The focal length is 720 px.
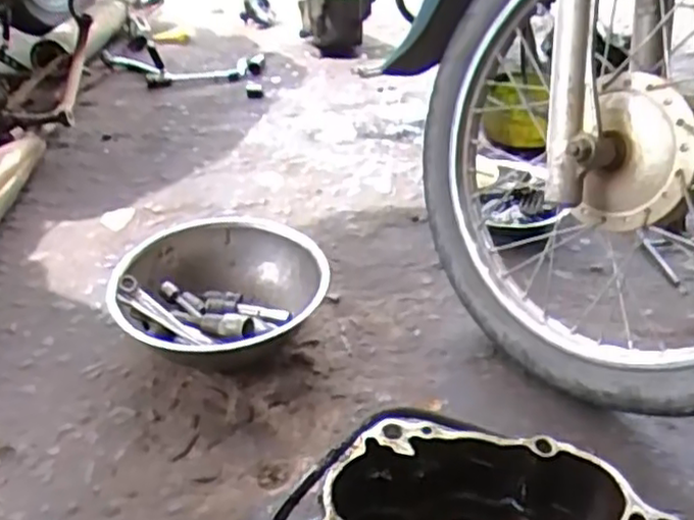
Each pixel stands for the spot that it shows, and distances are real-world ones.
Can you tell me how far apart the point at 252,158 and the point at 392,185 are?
26.6 centimetres

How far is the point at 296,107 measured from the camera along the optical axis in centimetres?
149.6

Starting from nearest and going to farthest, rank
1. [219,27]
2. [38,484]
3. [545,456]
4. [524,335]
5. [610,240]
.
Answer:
[545,456]
[38,484]
[524,335]
[610,240]
[219,27]

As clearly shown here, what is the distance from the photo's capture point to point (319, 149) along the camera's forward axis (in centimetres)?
132.3

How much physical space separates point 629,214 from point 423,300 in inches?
13.05

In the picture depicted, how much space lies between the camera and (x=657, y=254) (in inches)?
42.10

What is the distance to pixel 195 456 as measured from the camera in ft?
2.52

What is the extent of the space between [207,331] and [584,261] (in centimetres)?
57.3

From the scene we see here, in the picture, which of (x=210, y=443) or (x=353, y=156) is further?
(x=353, y=156)

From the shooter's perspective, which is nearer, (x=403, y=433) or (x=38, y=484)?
(x=403, y=433)

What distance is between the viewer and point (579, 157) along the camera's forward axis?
2.276ft

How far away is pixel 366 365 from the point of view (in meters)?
0.87

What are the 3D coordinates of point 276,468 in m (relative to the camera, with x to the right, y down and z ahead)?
(-0.075, 0.221, 0.759)

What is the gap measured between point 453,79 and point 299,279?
324 millimetres

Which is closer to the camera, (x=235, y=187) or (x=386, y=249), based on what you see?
(x=386, y=249)

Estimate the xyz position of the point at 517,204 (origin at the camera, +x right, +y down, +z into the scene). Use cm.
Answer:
(27.6, -9.0, 115.6)

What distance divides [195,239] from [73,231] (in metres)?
0.27

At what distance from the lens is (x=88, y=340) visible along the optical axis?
91.2 centimetres

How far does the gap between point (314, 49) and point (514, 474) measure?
1.53 m

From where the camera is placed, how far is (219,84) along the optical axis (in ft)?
5.38

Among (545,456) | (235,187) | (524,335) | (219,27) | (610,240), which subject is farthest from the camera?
(219,27)

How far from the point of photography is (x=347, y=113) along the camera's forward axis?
4.850 feet

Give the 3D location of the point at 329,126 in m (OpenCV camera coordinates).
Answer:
(-0.035, -0.259, 1.397)
